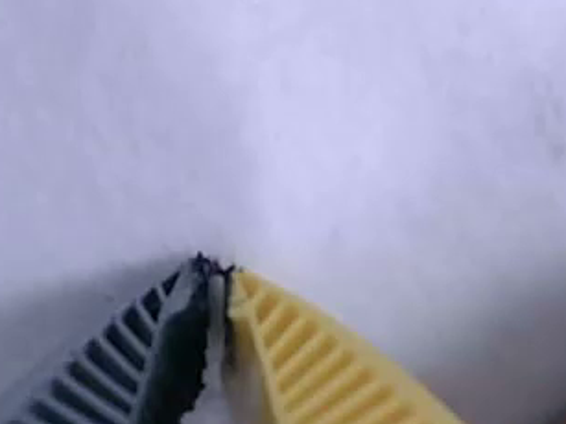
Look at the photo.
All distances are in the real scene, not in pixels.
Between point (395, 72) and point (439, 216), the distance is 0.03 m.
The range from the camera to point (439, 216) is 0.14 m.
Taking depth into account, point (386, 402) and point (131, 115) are 0.06 m apart.
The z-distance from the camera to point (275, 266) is 0.14 m.
